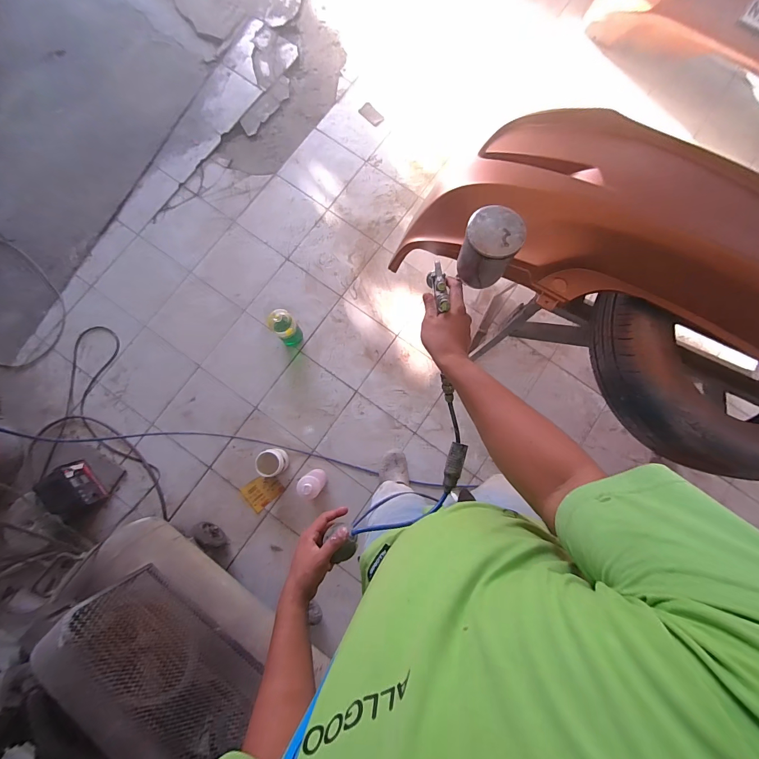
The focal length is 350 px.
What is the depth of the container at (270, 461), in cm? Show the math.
Edges: (255, 462), (288, 462)
Actual size ~ 13.2 cm
Apparent size = 288 - 255 = 33 px
Depth = focal length * actual size / apparent size = 350 * 13.2 / 33 = 140.0 cm
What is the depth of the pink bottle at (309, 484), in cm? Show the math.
Edges: (299, 496), (324, 471)
Actual size ~ 13.1 cm
Apparent size = sqrt((324 - 299)**2 + (496 - 471)**2) = 35 px
Depth = focal length * actual size / apparent size = 350 * 13.1 / 35 = 131.0 cm
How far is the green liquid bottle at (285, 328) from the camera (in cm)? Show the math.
Edges: (272, 311), (300, 345)
Actual size ~ 17.5 cm
Apparent size = sqrt((300 - 272)**2 + (345 - 311)**2) = 44 px
Depth = focal length * actual size / apparent size = 350 * 17.5 / 44 = 139.2 cm
